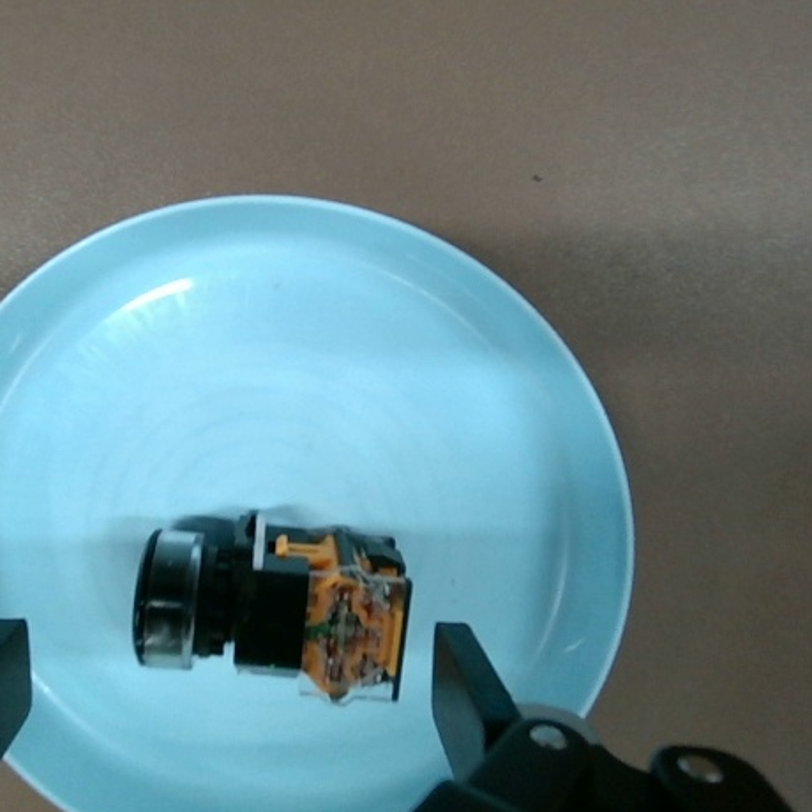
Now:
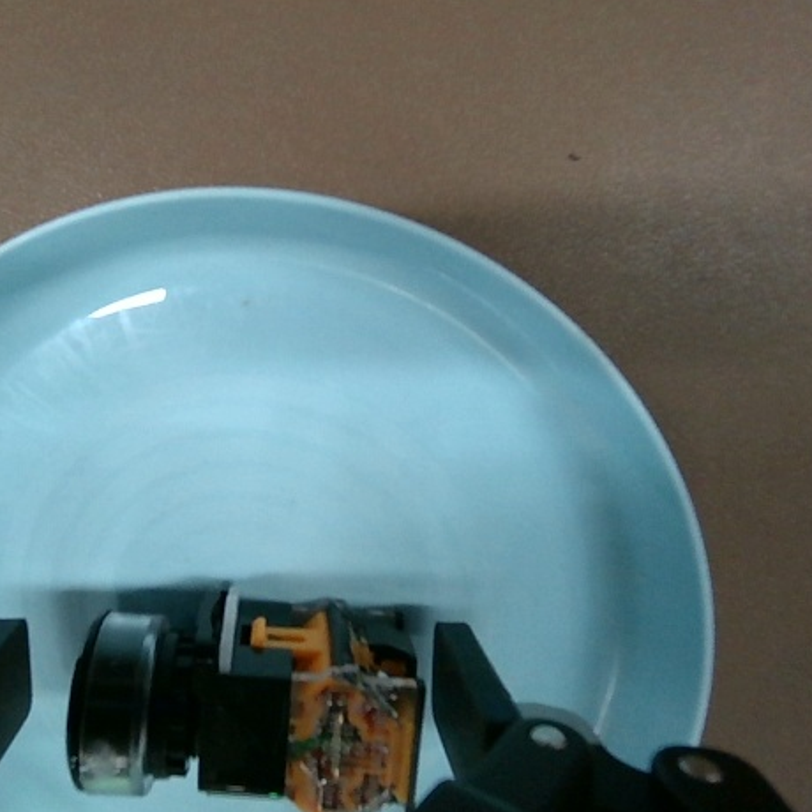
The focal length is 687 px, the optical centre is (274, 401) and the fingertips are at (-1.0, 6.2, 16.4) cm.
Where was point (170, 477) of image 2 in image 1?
[212, 423]
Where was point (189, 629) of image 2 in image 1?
[227, 542]
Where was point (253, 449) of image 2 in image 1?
[279, 403]
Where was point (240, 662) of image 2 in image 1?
[269, 563]
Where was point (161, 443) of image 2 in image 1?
[205, 397]
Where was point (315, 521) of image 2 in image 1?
[326, 462]
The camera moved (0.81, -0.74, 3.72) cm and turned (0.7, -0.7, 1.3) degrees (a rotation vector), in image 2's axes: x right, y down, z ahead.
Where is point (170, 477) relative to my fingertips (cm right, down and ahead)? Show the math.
Same point in image 1: (212, 423)
Lens distortion: small
Without the rotation = (212, 423) rotated by (-0.7, 0.7, -1.3) degrees = (221, 433)
Parallax in x = 221 - 170 = 51 px
Pixels from centre = 221 - 274 = -53 px
Depth = (focal length × move right - pixels from centre × move ahead) / parallax = (687 × 0.81 - (-53) × 3.72) / 51 = (556.47 - (-197.16)) / 51 = 753.63 / 51 = 14.8 cm
Right of the camera = (x - centre x) × depth / focal length = (170 - 274) × 14.8 / 687 = -2.2 cm
Down from the camera = (y - centre y) × depth / focal length = (477 - 401) × 14.8 / 687 = 1.6 cm
From the fingertips = (right, down, depth) - fingertips = (-2.2, 1.6, 14.8) - (-1.0, 6.2, 16.4) = (-1.2, -4.6, -1.6) cm
Between the fingers? no
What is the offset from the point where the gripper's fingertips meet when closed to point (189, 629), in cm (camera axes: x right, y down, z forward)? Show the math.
Same point in image 1: (227, 542)
Lens distortion: small
Without the rotation = (227, 542) rotated by (-0.7, 0.7, -1.3) degrees = (239, 552)
Parallax in y = 552 - 629 = -77 px
Pixels from centre = 552 - 401 = 151 px
Depth = (focal length × move down - pixels from centre × move ahead) / parallax = (687 × (-0.74) - 151 × 3.72) / (-77) = (-508.38 - 561.72) / (-77) = -1070.1 / (-77) = 13.9 cm
Right of the camera = (x - centre x) × depth / focal length = (189 - 274) × 13.9 / 687 = -1.7 cm
Down from the camera = (y - centre y) × depth / focal length = (629 - 401) × 13.9 / 687 = 4.6 cm
From the fingertips = (right, down, depth) - fingertips = (-1.7, 4.6, 13.9) - (-1.0, 6.2, 16.4) = (-0.7, -1.6, -2.5) cm
Between the fingers? no
